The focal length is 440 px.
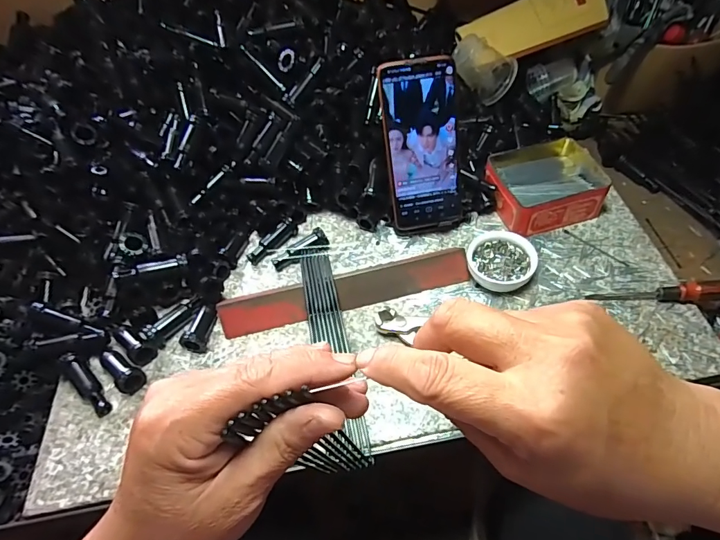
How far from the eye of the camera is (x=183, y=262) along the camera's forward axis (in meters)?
0.465

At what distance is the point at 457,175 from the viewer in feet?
1.581

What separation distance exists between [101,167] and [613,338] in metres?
0.500

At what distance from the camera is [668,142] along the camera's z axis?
594mm

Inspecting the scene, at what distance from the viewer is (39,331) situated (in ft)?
1.494

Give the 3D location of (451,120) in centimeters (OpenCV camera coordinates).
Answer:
(9.8, -15.3, 45.7)

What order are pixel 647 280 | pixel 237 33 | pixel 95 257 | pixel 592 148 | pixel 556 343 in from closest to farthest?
pixel 556 343
pixel 647 280
pixel 95 257
pixel 237 33
pixel 592 148

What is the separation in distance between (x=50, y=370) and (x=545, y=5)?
2.479ft

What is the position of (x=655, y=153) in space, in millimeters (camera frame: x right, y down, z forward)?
(426, -167, 594)

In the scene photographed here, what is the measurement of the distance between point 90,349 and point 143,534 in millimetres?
322

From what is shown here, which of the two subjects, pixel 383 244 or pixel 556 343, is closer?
pixel 556 343

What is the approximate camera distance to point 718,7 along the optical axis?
628mm

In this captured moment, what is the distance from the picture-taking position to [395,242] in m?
0.519

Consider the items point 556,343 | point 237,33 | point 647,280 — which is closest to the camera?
point 556,343

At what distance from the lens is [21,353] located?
44.7cm

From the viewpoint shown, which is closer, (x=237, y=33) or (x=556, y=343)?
(x=556, y=343)

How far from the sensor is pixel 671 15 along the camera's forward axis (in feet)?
1.912

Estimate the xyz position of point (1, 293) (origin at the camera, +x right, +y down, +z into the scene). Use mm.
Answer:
(-349, 26, 474)

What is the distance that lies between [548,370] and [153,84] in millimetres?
576

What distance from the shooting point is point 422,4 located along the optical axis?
678mm

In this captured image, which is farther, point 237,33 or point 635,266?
point 237,33

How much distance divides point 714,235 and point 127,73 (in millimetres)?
738

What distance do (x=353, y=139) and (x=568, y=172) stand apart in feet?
0.926
